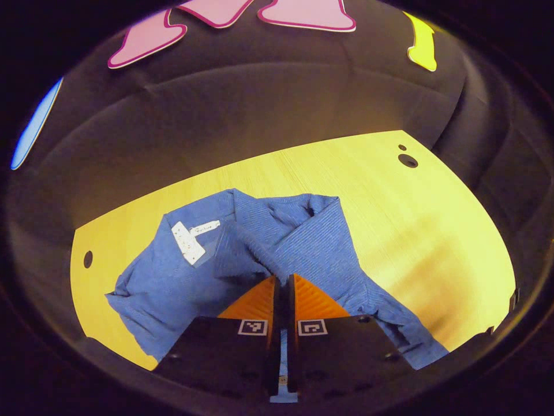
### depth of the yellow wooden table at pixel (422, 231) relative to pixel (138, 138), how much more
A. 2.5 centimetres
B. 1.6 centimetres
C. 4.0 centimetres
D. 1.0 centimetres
C.

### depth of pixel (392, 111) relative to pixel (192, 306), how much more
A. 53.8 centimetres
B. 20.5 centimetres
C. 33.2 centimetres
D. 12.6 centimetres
D.

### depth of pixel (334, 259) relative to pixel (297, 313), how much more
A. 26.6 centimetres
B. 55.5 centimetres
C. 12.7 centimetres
C.

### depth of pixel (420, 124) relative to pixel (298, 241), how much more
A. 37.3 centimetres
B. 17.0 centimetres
B.

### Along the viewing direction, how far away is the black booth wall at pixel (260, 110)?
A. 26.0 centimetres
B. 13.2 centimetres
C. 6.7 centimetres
A.

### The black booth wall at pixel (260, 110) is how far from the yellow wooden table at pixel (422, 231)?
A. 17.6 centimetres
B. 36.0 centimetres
B.

